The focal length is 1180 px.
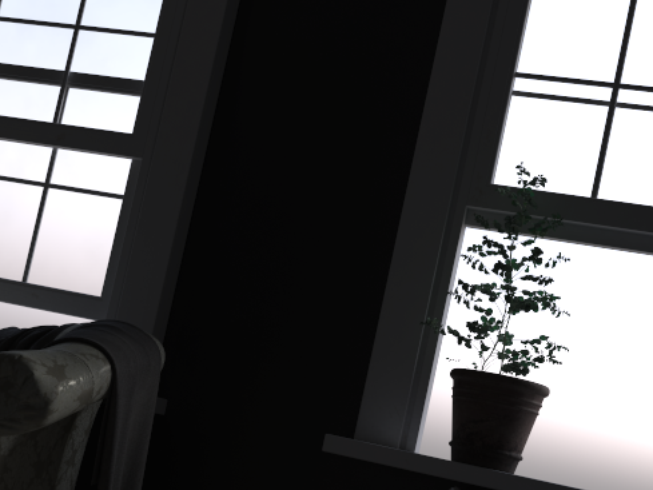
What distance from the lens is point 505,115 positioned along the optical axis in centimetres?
476

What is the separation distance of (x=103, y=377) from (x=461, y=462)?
1.48 m

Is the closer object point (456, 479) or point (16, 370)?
point (16, 370)

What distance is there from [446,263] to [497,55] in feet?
2.80

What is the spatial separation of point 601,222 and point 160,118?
1898 millimetres

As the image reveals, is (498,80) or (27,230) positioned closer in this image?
(498,80)

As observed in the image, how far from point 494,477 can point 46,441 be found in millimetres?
1633

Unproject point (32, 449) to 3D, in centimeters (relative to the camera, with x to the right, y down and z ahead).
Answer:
(-91, 63, 359)

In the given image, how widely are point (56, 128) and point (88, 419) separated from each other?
1.72 metres

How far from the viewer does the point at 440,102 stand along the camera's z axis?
15.7ft

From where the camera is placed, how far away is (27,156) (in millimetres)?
5337

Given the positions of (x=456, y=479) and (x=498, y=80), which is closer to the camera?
(x=456, y=479)

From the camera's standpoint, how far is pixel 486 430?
4.31 metres

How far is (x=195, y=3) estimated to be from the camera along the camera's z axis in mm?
5157

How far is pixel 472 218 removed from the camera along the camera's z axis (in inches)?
187

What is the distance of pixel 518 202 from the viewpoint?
4.67 m

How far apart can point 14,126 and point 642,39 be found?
268cm

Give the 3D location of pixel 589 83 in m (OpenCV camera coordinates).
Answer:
(1.01, -0.62, 4.72)

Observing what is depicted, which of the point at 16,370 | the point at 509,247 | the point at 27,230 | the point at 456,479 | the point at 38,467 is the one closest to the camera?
the point at 16,370

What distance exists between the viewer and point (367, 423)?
4590 mm

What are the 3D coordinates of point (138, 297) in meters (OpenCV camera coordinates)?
(-0.79, 0.22, 4.94)

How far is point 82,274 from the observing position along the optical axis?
16.9ft

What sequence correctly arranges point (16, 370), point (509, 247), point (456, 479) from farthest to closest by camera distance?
point (509, 247) → point (456, 479) → point (16, 370)
